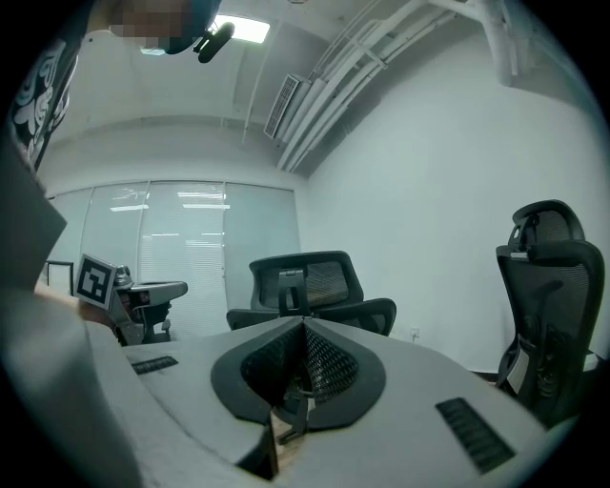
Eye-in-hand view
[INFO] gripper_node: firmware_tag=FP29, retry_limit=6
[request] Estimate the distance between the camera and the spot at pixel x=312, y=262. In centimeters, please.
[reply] It's roughly 33.4 cm from the lens.
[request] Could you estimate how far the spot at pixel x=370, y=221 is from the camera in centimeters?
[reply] It's 135.4 cm away.
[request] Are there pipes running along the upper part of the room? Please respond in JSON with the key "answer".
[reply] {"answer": "yes"}
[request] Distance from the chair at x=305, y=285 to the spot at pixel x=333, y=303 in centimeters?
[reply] approx 12.0 cm
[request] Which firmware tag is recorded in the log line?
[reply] The firmware tag is FP29.
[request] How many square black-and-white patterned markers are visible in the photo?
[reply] There is one square black-and-white patterned marker visible.
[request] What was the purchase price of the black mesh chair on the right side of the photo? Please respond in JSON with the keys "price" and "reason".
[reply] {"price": null, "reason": "The purchase price cannot be determined from the photo."}
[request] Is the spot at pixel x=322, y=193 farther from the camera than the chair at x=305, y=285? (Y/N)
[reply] Y
